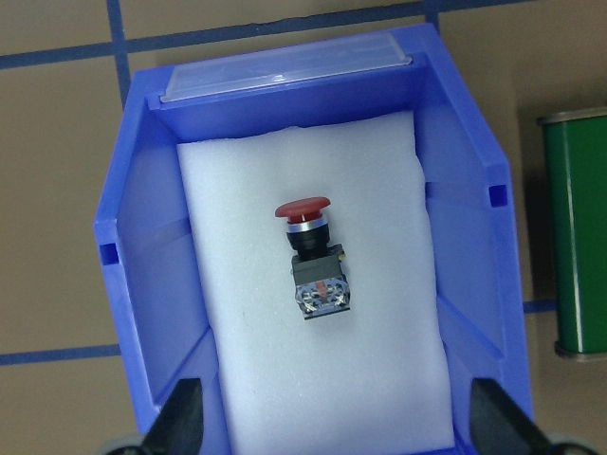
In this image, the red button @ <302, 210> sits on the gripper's left.
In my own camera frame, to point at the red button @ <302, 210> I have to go up.
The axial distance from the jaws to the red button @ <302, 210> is 13 cm.
